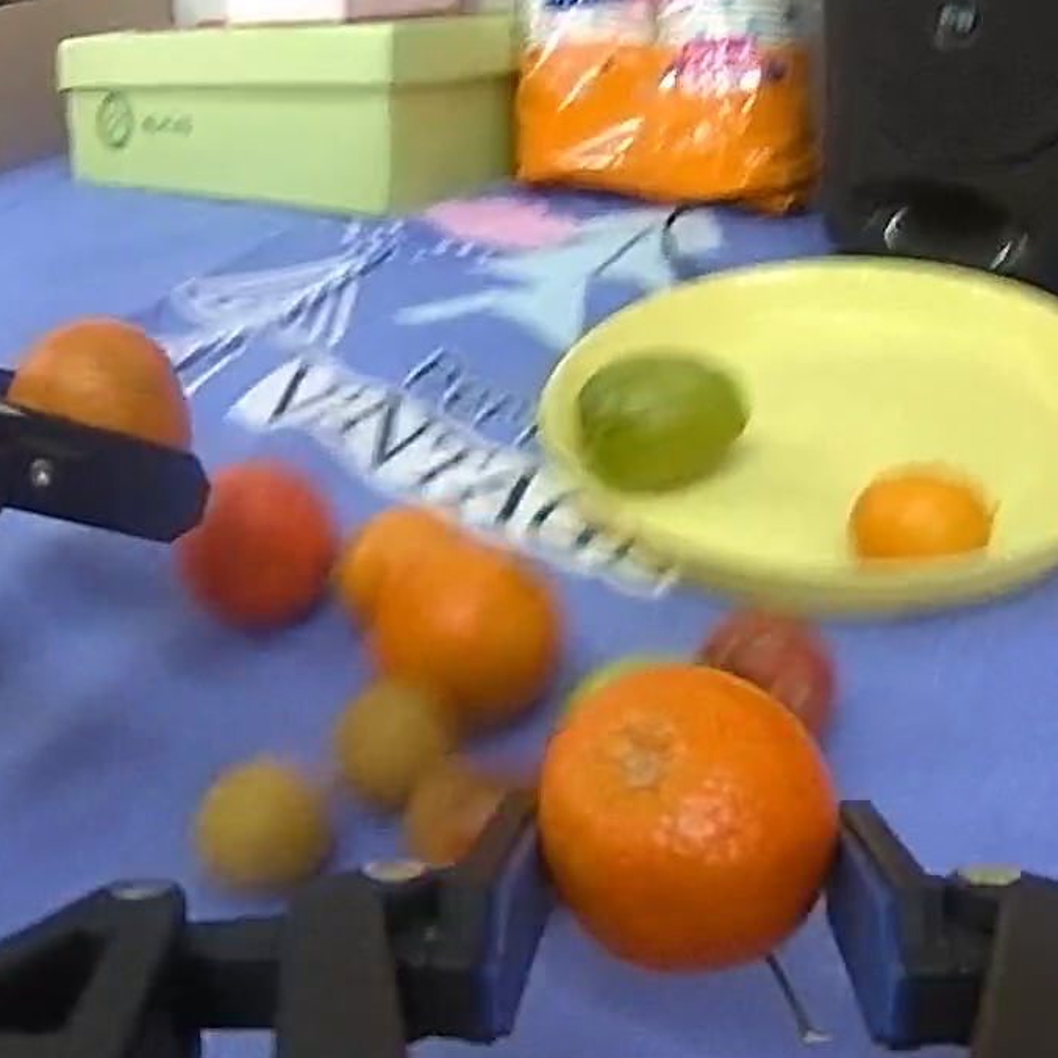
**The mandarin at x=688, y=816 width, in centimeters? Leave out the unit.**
3

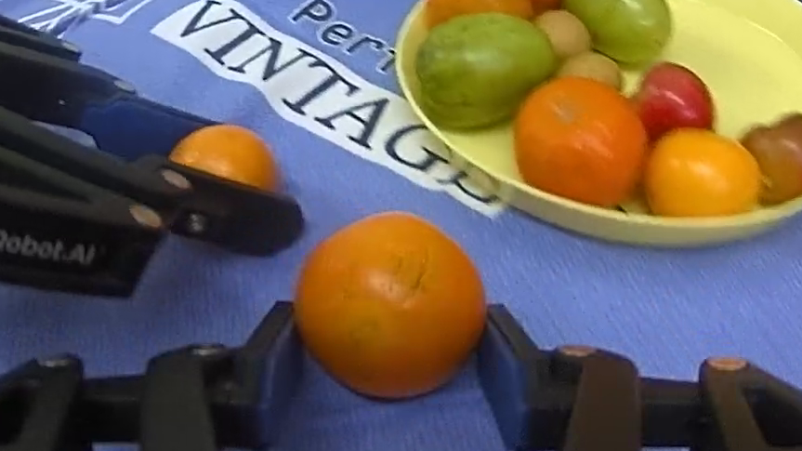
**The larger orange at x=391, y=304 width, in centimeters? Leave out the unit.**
3

